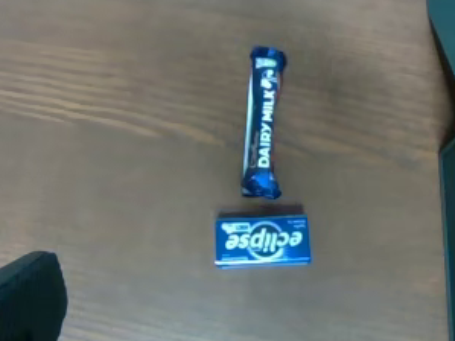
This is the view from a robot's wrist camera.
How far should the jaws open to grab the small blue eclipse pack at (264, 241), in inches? 1.5 inches.
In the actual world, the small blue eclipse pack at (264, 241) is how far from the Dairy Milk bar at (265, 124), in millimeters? 100 millimeters.
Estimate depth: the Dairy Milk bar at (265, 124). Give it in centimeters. 43.5 centimeters.
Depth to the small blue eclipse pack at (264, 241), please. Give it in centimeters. 40.1 centimeters.
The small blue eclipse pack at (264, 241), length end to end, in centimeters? 7.6 centimeters.
